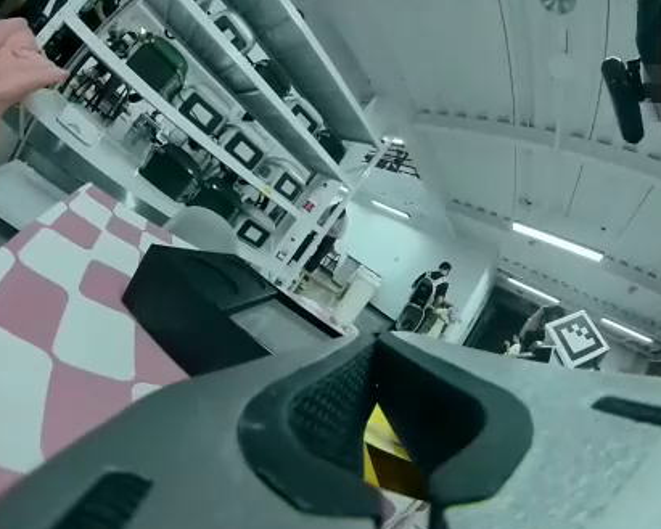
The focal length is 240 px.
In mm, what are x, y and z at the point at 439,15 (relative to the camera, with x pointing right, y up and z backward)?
(808, 1961, -1174)

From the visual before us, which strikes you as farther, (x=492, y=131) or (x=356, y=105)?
(x=492, y=131)

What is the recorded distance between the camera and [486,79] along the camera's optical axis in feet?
4.824

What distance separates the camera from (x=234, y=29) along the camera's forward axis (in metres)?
0.979

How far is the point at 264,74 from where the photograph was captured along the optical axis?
4.063 ft

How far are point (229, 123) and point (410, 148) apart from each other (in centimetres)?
236.8

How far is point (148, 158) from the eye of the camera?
1.145m

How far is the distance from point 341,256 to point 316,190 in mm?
4362

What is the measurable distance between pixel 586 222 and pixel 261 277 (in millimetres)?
3699

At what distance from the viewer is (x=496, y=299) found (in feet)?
17.266

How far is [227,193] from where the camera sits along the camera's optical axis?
149.5 centimetres

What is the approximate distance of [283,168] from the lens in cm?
159.0

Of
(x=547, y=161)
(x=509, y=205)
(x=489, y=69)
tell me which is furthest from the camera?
(x=509, y=205)

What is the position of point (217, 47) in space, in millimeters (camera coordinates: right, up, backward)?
(-656, 1103, -946)

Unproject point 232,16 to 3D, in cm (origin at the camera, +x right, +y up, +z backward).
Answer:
(-63.5, 135.2, -92.8)

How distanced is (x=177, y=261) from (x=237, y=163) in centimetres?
115.7

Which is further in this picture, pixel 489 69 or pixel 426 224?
pixel 426 224

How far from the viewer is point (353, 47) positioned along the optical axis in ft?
6.477

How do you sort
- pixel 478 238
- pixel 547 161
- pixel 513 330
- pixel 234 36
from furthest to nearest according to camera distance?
pixel 513 330 > pixel 478 238 > pixel 547 161 > pixel 234 36

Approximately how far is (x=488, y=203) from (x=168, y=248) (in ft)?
13.682

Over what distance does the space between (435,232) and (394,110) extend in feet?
10.562

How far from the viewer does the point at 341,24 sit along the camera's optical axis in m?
1.799

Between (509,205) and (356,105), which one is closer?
(356,105)
